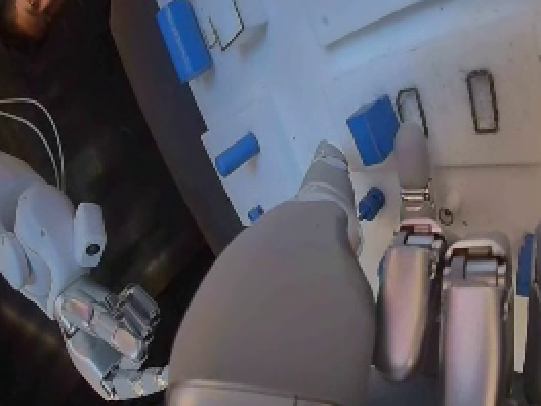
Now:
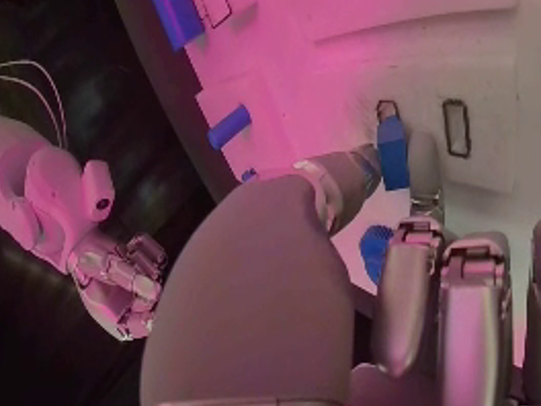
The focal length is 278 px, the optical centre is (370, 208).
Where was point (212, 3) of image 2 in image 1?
[223, 23]
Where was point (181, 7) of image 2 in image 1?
[189, 36]
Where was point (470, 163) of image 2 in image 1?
[498, 137]
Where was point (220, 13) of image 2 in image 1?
[231, 31]
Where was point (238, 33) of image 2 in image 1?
[247, 58]
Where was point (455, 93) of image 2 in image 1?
[479, 62]
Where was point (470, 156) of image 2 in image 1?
[498, 130]
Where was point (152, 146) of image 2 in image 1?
[153, 210]
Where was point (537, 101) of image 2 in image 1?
out of view
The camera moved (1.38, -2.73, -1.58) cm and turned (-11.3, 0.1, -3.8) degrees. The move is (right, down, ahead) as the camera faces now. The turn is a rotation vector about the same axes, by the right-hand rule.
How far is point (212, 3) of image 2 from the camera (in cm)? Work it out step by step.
Match in image 1: (223, 23)
Lens distortion: too large to triangulate
Depth by eye ≈ 15.3 cm
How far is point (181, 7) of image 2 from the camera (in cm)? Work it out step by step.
Match in image 1: (189, 36)
Lens distortion: too large to triangulate
Depth by eye ≈ 17.9 cm
